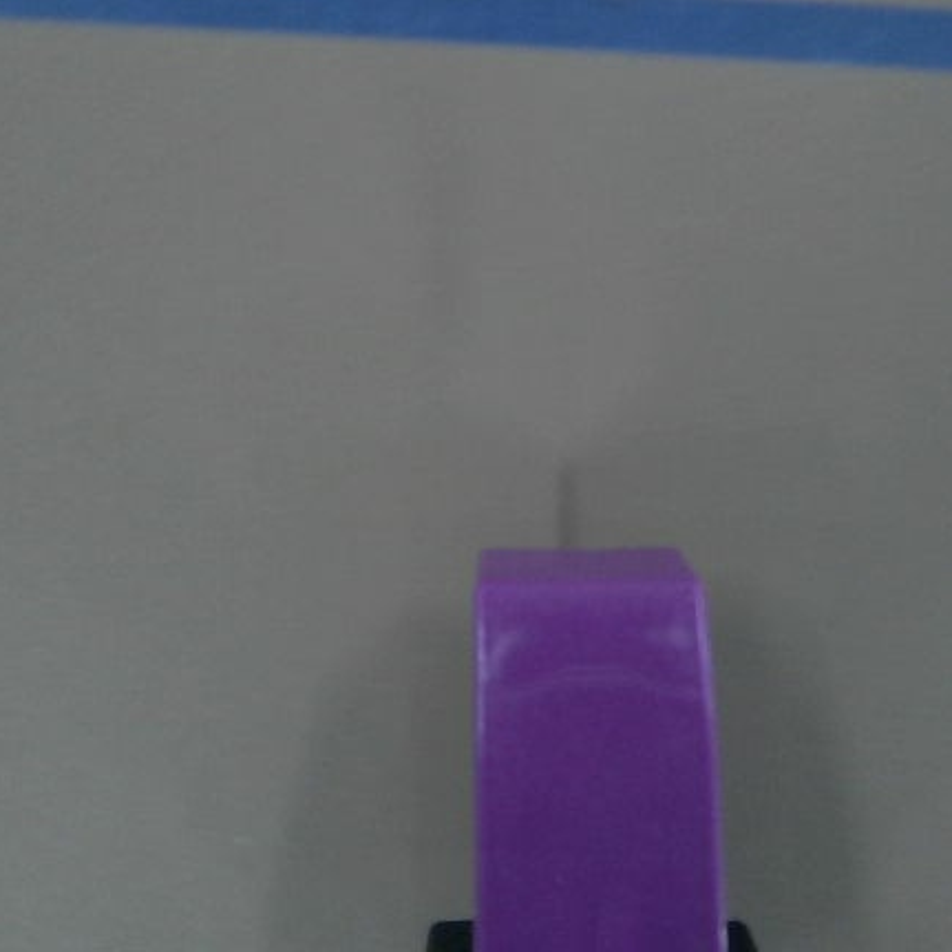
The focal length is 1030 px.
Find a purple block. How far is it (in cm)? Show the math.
Location: (597, 763)
Opposite edges: (478, 750), (714, 750)
Size in pixels = 714 − 478 = 236 px
Real size ≈ 3.0 cm
Depth = focal length × real size / size in pixels = 1030 × 3.0 / 236 = 13.1 cm
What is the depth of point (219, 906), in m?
0.185
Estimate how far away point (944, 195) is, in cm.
18.9
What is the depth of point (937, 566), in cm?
19.1
